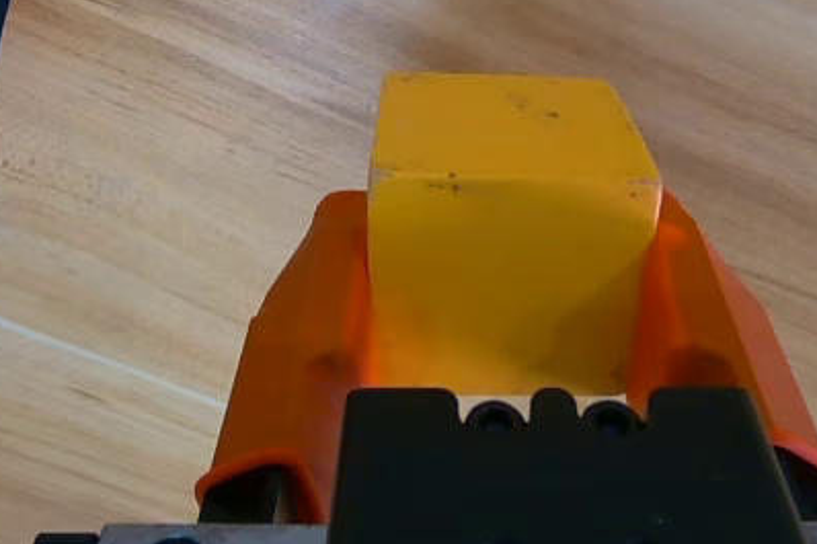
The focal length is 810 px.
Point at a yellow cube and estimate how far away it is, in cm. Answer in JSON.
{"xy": [514, 183], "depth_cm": 11.4}
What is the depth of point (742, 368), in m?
0.097
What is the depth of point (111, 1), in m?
0.185
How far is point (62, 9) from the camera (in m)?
0.186
